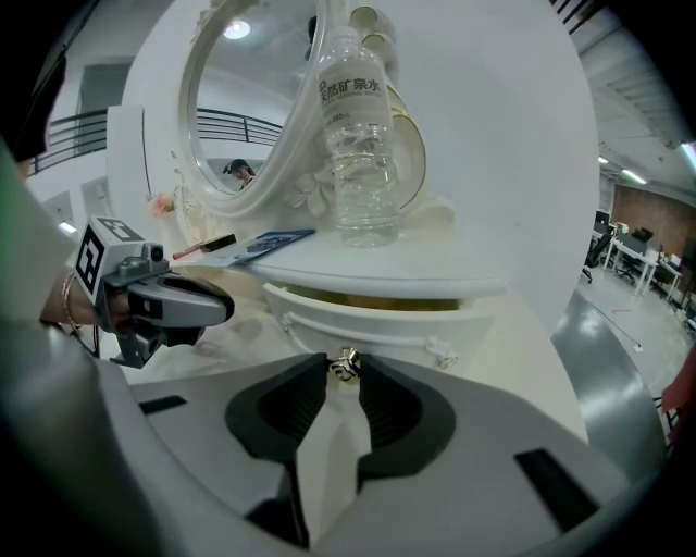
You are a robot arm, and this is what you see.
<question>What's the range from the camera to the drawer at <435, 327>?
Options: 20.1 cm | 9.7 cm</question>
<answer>9.7 cm</answer>
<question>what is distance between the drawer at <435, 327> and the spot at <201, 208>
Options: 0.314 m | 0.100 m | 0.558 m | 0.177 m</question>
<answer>0.558 m</answer>
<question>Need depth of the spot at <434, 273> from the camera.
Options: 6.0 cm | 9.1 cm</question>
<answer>9.1 cm</answer>
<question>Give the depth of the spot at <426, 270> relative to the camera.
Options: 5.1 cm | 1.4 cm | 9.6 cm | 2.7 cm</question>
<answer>9.6 cm</answer>
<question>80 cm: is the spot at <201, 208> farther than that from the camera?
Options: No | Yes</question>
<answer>No</answer>
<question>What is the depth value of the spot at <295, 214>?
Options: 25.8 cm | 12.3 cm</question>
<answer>25.8 cm</answer>
